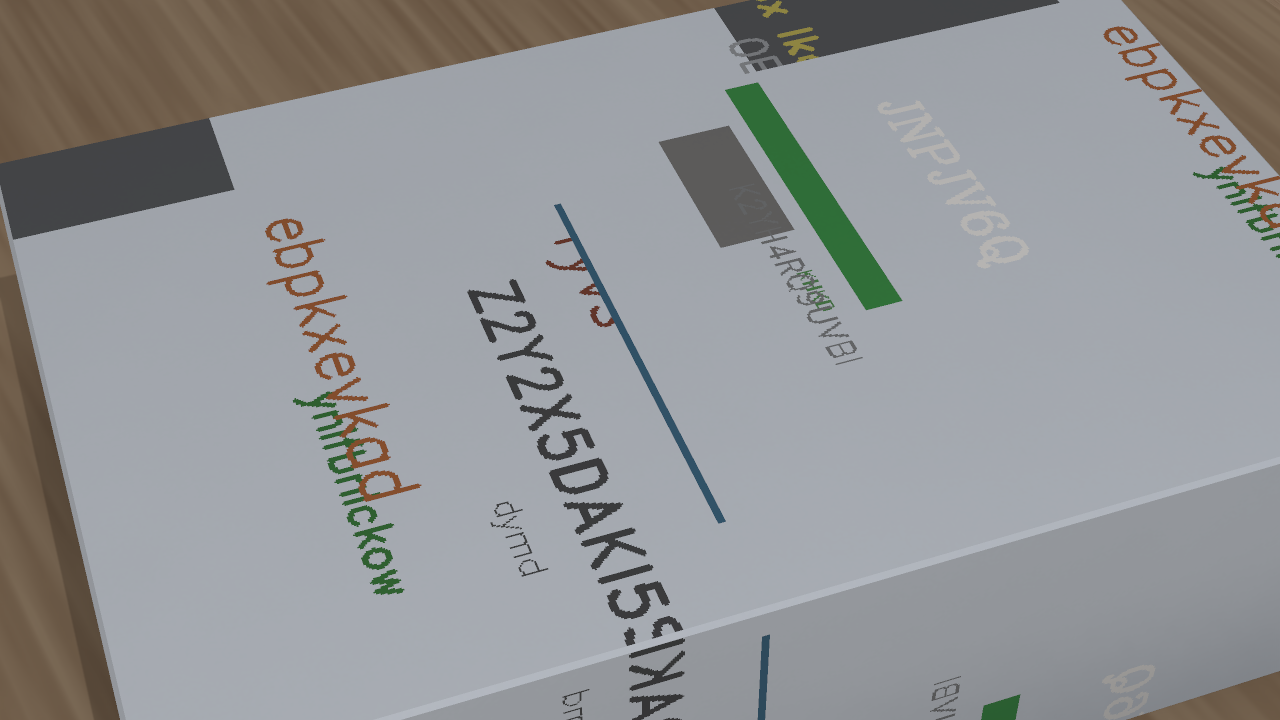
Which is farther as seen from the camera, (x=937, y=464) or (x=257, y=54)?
(x=257, y=54)

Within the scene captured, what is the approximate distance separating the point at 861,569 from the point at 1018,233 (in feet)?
0.28

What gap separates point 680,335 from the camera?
1.212ft

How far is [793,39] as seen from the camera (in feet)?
1.41

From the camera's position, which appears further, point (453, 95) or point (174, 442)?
point (453, 95)

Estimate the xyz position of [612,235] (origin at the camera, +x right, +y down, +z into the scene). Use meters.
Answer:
(-0.005, -0.022, 0.388)

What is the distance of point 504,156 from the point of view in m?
0.40

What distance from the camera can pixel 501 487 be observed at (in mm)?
345

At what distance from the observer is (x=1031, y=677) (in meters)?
0.36

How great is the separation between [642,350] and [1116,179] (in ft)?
0.32

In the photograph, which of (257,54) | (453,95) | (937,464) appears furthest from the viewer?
(257,54)

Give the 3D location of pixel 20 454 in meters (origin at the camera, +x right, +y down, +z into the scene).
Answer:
(-0.124, 0.019, 0.435)

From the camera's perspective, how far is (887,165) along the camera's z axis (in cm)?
40.2

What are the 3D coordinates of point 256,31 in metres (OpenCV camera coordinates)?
(-0.095, -0.081, 0.538)

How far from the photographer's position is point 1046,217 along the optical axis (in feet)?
1.28

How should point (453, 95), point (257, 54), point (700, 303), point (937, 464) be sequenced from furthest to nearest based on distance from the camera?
point (257, 54) → point (453, 95) → point (700, 303) → point (937, 464)

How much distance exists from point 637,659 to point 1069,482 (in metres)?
0.08

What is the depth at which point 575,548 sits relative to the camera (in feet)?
1.10

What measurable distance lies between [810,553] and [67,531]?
0.532 ft

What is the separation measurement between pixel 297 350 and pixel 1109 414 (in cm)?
13.6

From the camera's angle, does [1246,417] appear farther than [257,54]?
No

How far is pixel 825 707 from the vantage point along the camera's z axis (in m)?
0.35

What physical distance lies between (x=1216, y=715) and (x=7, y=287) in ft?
0.87
